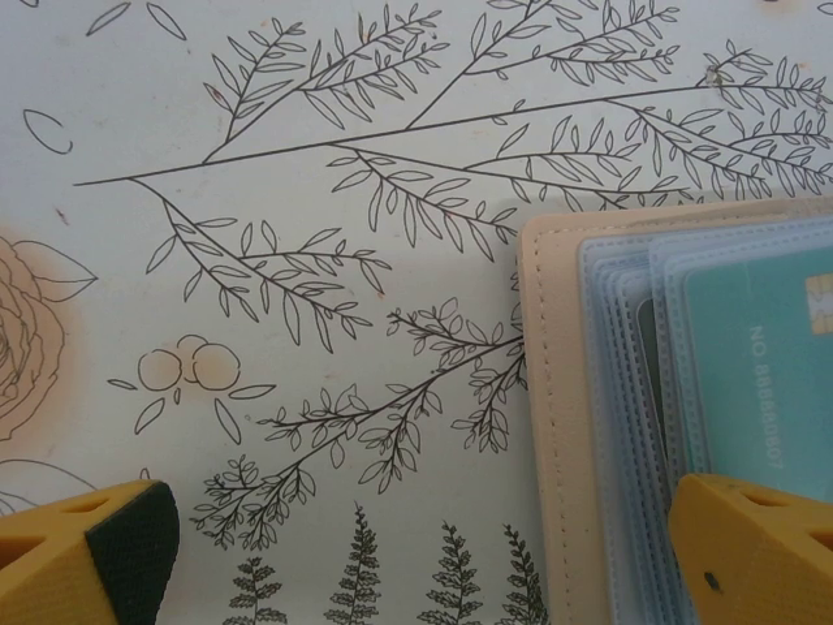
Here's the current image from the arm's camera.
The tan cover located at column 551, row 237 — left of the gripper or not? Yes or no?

No

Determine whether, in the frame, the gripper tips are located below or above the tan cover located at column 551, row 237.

In the frame, the gripper tips are below the tan cover located at column 551, row 237.

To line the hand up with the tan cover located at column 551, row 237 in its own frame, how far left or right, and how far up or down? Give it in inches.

To center the tan cover located at column 551, row 237 on the tool axis, the gripper moves 1.0 in to the right and 1.6 in up.

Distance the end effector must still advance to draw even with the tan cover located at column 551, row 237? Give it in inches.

Moving straight along its axis, the tool tip reaches the level of the tan cover located at column 551, row 237 after 1.1 in.

